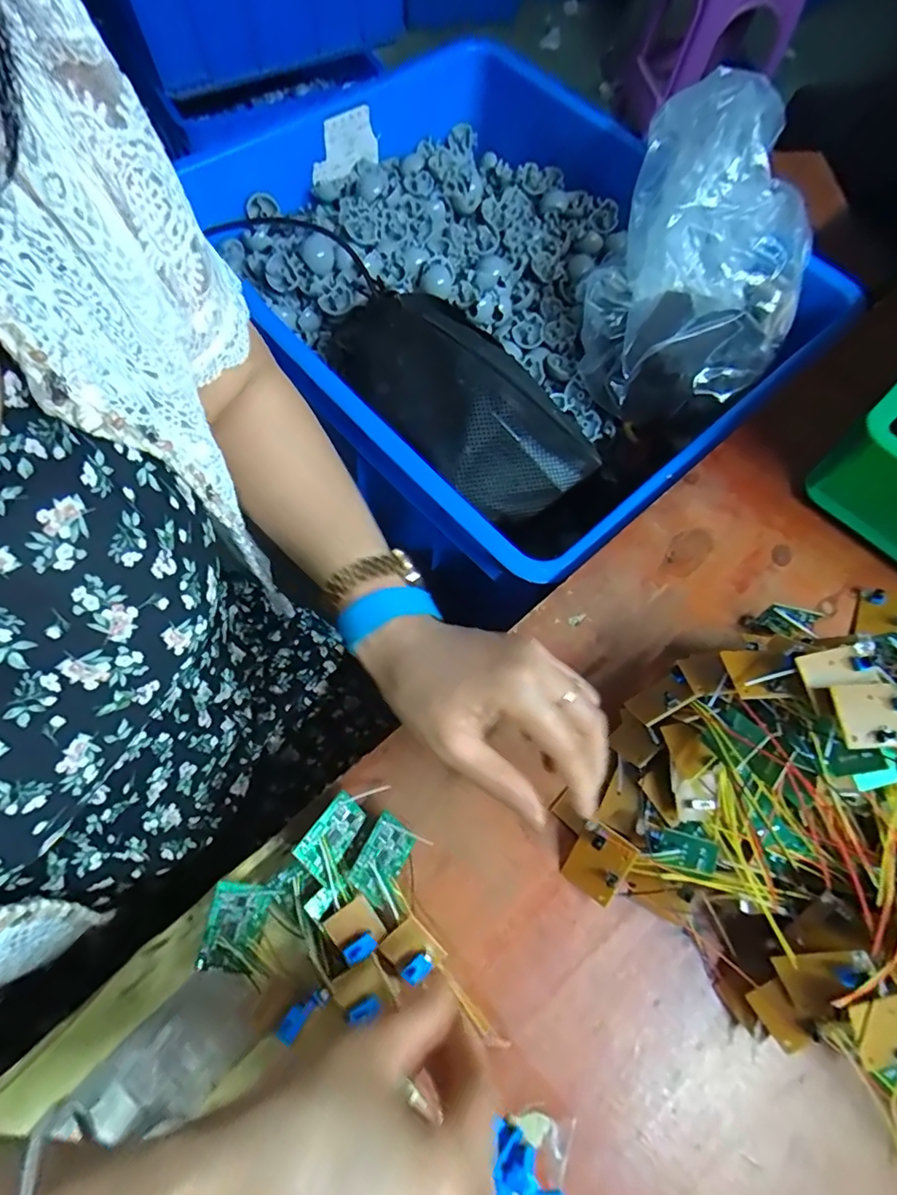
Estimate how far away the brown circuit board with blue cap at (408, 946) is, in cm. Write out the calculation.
Endpoints: (402, 922), (442, 968)
Physical size ≈ 3.3 cm
Size in the image = sqrt((442 - 402)^2 + (968 - 922)^2) = 61 px
Focal length ≈ 550 px
Depth = focal length * physical size / size in the image = 550 * 3.3 / 61 = 29.8 cm
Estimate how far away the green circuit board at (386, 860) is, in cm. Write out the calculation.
Endpoints: (410, 831), (371, 904)
Physical size ≈ 4.7 cm
Size in the image = sqrt((410 - 371)^2 + (904 - 831)^2) = 83 px
Depth = focal length * physical size / size in the image = 550 * 4.7 / 83 = 31.1 cm
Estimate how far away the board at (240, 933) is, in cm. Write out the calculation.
Endpoints: (249, 883), (224, 972)
Physical size ≈ 5.0 cm
Size in the image = sqrt((249 - 224)^2 + (972 - 883)^2) = 92 px
Depth = focal length * physical size / size in the image = 550 * 5.0 / 92 = 29.9 cm
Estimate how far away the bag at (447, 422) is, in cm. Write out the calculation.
Endpoints: (360, 305), (559, 498)
Physical size ≈ 25.4 cm
Size in the image = sqrt((559 - 360)^2 + (498 - 305)^2) = 277 px
Depth = focal length * physical size / size in the image = 550 * 25.4 / 277 = 50.4 cm
